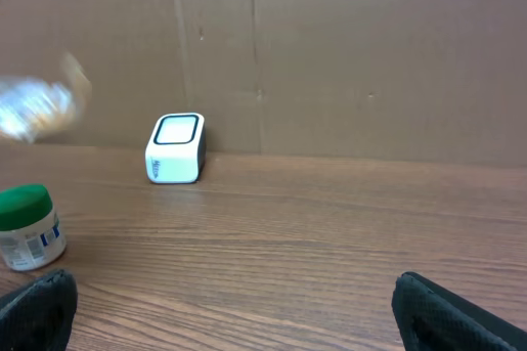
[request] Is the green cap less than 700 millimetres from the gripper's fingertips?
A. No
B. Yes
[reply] B
